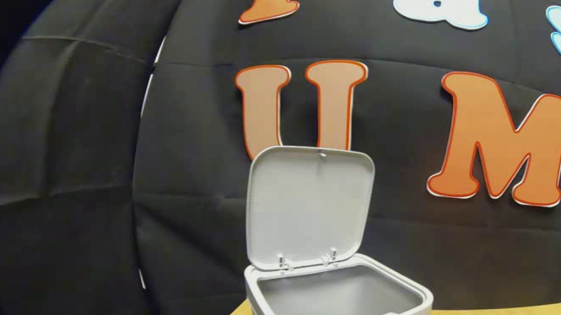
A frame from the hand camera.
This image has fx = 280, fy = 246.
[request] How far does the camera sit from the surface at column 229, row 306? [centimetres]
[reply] 74.5 cm.
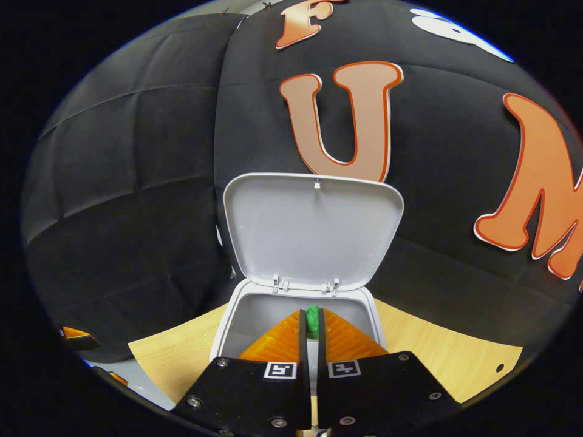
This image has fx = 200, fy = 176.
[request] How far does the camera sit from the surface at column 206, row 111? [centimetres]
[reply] 59.9 cm.
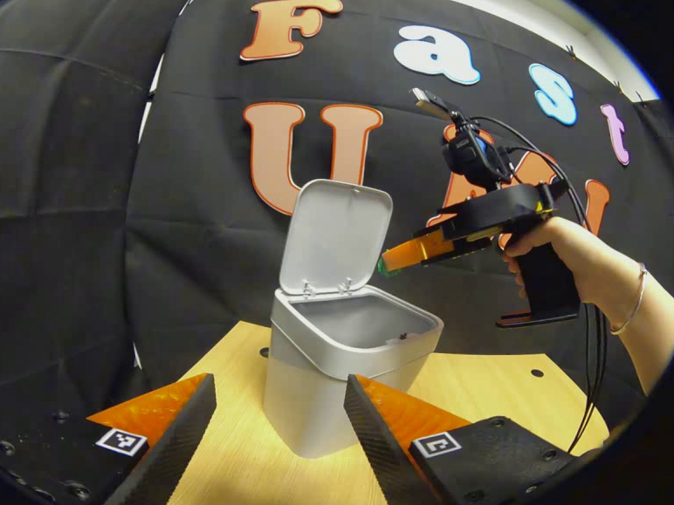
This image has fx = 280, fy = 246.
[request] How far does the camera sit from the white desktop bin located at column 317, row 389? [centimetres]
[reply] 32.3 cm.
